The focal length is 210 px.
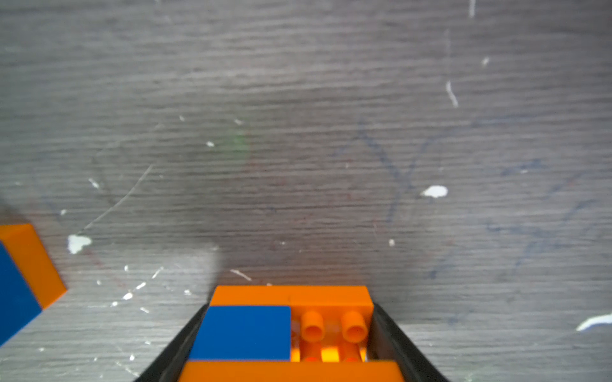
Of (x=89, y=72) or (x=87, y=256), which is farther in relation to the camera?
(x=87, y=256)

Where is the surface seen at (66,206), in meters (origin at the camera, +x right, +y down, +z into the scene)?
(-0.084, 0.005, 0.077)

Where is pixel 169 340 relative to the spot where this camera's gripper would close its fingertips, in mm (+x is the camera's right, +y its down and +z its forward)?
(-61, 14, 5)

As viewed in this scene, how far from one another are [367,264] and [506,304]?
6.2 cm

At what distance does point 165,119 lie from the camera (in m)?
0.066

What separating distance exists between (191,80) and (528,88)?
0.318ft

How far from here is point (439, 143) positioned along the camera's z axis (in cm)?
6.7

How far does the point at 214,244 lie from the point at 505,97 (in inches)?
4.09

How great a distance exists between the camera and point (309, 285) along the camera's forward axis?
0.286 feet

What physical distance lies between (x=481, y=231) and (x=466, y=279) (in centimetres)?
2.0

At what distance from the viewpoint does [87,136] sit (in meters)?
0.069

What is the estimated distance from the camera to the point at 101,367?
108 mm

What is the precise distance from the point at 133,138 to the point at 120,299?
68 millimetres

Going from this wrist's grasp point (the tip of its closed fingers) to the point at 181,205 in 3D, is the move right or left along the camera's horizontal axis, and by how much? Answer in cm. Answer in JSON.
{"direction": "left", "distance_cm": 4.2}

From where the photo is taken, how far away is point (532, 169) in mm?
69

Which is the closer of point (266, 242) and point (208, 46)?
point (208, 46)

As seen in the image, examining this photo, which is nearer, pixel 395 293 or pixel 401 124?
pixel 401 124

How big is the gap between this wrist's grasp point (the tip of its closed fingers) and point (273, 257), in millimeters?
31

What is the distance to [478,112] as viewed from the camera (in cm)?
6.3

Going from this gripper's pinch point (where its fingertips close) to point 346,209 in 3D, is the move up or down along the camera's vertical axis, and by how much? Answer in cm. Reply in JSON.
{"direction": "up", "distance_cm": 4.5}

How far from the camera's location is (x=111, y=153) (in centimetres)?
7.0

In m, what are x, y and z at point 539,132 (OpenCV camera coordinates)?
(0.074, -0.017, 0.065)

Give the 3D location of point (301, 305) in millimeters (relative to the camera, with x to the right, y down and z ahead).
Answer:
(1, 39, 78)

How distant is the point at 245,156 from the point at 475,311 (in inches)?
4.33

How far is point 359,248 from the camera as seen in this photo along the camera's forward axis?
0.264 ft
